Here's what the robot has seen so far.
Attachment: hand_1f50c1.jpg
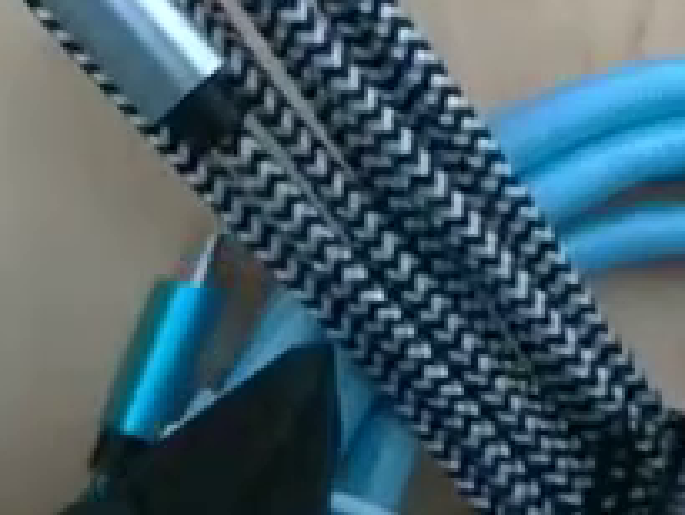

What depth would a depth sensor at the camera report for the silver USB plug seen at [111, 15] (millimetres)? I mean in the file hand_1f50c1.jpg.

88 mm

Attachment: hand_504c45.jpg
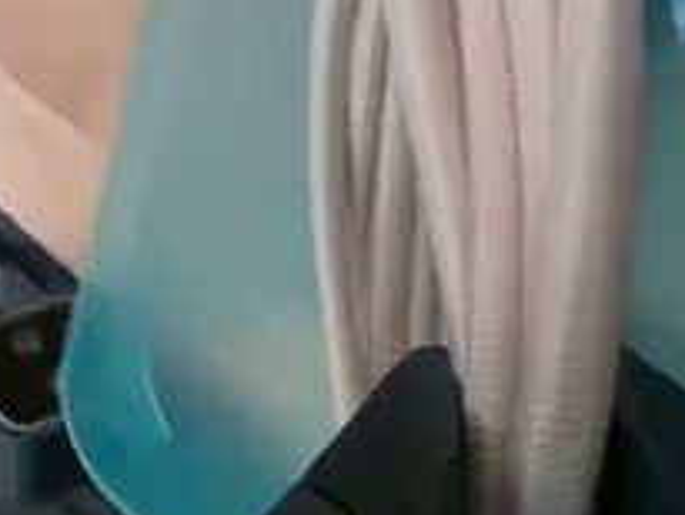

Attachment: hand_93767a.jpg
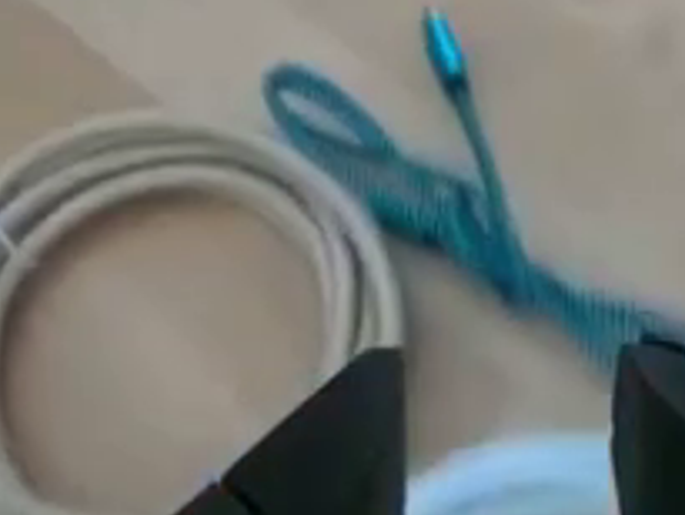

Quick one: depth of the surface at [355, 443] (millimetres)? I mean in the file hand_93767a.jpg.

81 mm

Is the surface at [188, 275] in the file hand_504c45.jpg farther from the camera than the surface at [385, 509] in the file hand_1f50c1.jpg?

yes

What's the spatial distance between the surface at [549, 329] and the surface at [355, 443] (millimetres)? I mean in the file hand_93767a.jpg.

204 mm

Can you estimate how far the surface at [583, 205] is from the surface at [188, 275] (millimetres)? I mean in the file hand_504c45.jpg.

221 mm

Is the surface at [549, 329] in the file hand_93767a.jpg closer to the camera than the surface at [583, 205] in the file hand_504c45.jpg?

no

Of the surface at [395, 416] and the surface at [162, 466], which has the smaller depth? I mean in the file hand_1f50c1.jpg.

the surface at [162, 466]

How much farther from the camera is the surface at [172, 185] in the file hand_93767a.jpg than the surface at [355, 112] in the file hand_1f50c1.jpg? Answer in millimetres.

221 mm

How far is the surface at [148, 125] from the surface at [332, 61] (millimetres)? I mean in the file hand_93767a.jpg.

57 mm

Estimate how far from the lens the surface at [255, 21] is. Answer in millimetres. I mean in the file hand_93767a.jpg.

329 mm

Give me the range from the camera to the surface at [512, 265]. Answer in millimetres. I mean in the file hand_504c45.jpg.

86 mm

